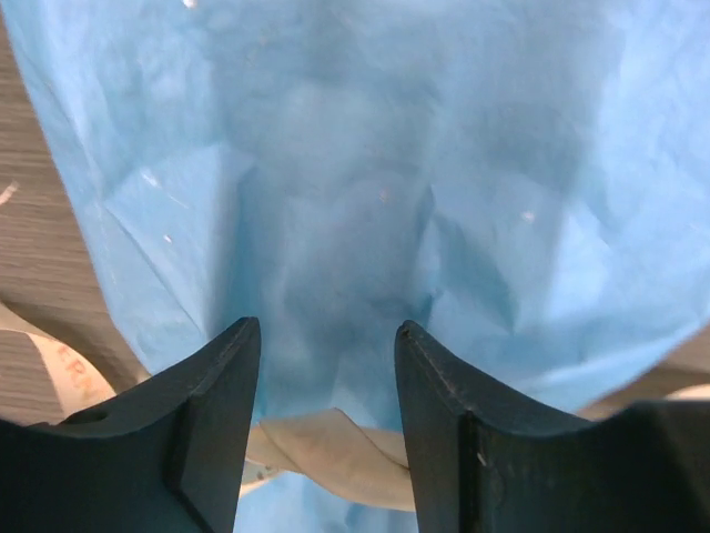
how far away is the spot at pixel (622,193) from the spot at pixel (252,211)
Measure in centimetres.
10.9 cm
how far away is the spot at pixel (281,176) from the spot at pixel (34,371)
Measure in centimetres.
16.0 cm
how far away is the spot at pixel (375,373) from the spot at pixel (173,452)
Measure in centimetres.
10.1 cm
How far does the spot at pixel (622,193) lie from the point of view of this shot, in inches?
5.6 in
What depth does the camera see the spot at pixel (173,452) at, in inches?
2.7 in
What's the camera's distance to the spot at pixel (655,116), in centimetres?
13.9 cm
